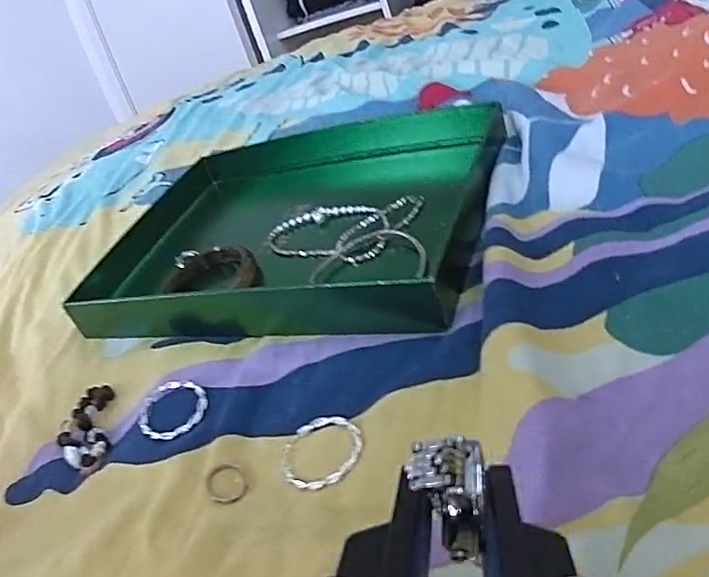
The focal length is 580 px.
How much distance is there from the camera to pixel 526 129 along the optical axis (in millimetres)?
375

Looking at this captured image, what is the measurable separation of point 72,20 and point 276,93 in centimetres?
216.1

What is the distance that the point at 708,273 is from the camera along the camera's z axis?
22.0 cm

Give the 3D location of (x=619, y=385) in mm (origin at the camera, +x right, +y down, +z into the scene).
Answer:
(100, 37, 201)

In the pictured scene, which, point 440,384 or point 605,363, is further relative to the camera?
point 440,384

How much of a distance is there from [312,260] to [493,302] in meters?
0.15

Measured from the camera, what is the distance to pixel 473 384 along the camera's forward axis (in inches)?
9.53

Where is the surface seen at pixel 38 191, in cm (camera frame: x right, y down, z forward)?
(-64.9, -20.2, 103.5)

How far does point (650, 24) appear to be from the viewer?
489 millimetres

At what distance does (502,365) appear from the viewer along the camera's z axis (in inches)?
9.09

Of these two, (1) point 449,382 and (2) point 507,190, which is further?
(2) point 507,190

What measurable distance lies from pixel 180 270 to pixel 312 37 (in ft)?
5.07

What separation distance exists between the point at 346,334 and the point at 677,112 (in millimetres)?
254

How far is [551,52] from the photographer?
0.56m

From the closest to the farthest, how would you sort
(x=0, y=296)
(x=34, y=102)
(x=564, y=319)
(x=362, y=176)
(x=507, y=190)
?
(x=564, y=319) → (x=507, y=190) → (x=362, y=176) → (x=0, y=296) → (x=34, y=102)

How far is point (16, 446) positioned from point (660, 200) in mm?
440

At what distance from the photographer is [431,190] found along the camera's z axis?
403 millimetres

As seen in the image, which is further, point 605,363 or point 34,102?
point 34,102

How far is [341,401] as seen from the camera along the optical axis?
269mm

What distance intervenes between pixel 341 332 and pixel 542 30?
552mm

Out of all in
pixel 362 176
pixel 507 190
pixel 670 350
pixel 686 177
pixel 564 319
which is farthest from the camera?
pixel 362 176

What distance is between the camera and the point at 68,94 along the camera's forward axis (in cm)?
229.2

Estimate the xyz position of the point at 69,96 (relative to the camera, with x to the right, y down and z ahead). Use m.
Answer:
(-1.326, -0.872, 2.298)
